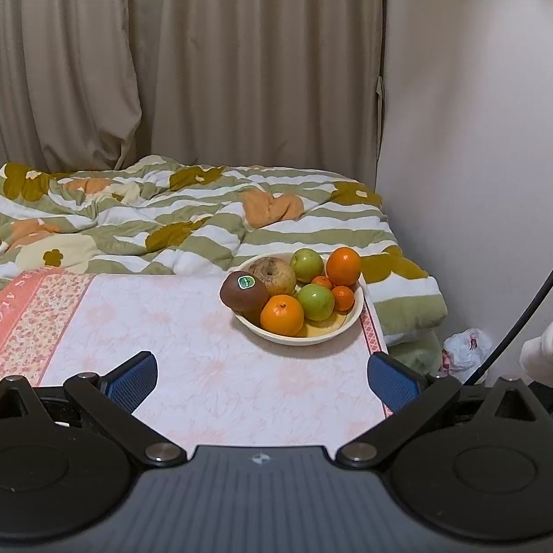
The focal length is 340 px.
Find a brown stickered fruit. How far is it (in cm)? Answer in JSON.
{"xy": [244, 294], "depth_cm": 43.0}
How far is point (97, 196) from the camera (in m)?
1.11
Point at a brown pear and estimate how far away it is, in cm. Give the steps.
Pixel: (273, 274)
Endpoints: (259, 258), (293, 293)
Size in pixels = √((293 − 259)² + (293 − 258)²) = 49 px
True size ≈ 7.1 cm
Distance from the camera = focal length × true size / size in pixels = 340 × 7.1 / 49 = 49.3 cm
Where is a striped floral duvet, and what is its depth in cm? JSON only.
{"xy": [147, 224], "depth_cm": 103.5}
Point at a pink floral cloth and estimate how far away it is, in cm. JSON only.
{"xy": [187, 341], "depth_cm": 45.3}
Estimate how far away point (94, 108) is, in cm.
125.1
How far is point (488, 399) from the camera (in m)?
0.07
